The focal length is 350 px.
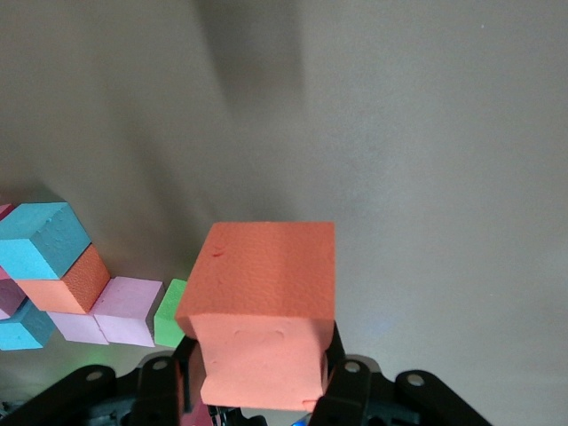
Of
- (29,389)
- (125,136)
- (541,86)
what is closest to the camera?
(541,86)

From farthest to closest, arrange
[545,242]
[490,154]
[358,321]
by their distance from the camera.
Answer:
[358,321], [545,242], [490,154]

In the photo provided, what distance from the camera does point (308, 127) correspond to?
0.29 m

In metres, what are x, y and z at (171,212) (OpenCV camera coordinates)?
(-0.123, -0.005, 0.367)

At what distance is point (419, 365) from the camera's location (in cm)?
50.3

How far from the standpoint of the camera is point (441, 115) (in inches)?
10.79

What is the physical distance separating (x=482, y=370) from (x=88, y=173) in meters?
0.57

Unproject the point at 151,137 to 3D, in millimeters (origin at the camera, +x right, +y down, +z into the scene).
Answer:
(-124, -73, 313)

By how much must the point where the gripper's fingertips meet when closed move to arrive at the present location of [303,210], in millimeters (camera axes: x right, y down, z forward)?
(27, -68, 184)

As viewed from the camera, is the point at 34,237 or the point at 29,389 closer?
the point at 34,237

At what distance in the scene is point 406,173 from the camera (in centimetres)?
30.9

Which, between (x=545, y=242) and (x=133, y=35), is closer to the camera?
(x=133, y=35)

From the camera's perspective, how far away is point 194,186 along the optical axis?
0.34 metres

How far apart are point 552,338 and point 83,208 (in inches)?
23.19

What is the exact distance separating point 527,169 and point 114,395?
1.107ft

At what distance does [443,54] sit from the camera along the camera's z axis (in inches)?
9.71

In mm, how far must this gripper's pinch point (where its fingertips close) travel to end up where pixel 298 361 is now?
37

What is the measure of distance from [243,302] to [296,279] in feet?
0.07

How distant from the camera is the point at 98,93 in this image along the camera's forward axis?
0.29 meters

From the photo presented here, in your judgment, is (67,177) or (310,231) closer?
(310,231)

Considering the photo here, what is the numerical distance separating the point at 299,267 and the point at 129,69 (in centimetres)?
23.6

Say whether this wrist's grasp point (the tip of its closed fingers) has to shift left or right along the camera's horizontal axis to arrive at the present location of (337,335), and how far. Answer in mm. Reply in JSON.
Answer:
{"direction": "right", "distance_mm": 31}

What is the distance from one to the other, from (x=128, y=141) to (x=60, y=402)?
268 millimetres

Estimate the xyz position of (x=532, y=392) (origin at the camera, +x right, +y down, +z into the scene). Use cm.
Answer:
(37.3, 26.7, 51.9)

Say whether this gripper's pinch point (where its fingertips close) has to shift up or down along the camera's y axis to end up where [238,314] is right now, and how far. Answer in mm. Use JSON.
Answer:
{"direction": "up", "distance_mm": 28}

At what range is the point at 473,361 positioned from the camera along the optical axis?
484mm

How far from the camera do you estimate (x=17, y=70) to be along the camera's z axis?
0.29 meters
